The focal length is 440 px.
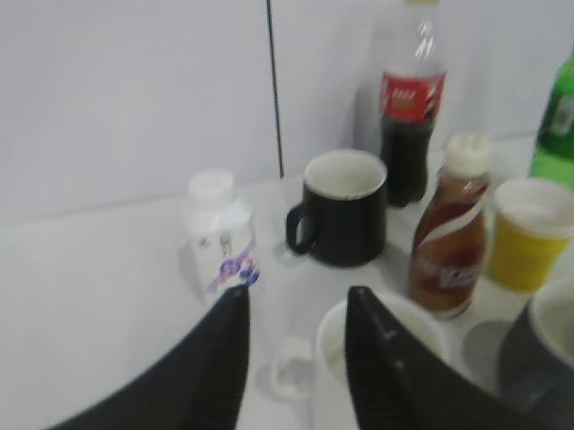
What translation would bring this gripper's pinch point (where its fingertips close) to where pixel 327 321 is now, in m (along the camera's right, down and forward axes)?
(0.024, 0.046, 0.176)

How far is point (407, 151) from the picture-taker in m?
0.477

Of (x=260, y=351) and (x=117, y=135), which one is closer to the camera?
(x=260, y=351)

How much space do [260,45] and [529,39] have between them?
340mm

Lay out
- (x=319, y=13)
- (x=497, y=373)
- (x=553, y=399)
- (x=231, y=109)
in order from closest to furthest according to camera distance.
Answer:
1. (x=553, y=399)
2. (x=497, y=373)
3. (x=319, y=13)
4. (x=231, y=109)

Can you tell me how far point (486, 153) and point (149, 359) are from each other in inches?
12.40

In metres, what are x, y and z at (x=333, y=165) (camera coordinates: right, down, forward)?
(0.048, -0.036, 0.460)

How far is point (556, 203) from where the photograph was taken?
40.1 cm

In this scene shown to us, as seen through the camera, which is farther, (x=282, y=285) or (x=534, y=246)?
(x=282, y=285)

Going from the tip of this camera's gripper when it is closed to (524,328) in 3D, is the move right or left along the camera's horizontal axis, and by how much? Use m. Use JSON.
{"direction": "right", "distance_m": 0.156}

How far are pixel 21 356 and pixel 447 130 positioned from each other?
1.806 ft

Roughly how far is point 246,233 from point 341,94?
24.5cm

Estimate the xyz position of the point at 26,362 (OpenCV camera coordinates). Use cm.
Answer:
(-22.4, 14.0, 38.2)

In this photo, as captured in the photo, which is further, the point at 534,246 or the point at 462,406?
the point at 534,246

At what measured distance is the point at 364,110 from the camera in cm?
55.9

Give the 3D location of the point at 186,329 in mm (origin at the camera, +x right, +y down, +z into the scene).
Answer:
(-90, 117, 400)

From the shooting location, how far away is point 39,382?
36.7 centimetres

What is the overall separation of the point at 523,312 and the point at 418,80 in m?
0.231

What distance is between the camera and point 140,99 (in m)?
0.489

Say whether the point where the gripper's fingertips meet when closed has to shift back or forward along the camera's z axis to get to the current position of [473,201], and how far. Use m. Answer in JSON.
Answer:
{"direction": "forward", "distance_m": 0.212}

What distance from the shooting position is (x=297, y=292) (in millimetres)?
427

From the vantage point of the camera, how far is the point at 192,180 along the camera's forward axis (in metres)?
0.379

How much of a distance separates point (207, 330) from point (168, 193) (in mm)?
494

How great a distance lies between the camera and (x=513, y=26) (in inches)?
21.21

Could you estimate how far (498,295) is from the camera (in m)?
0.414

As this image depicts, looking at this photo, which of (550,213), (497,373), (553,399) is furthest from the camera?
(550,213)

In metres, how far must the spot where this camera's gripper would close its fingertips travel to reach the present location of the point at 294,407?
0.249
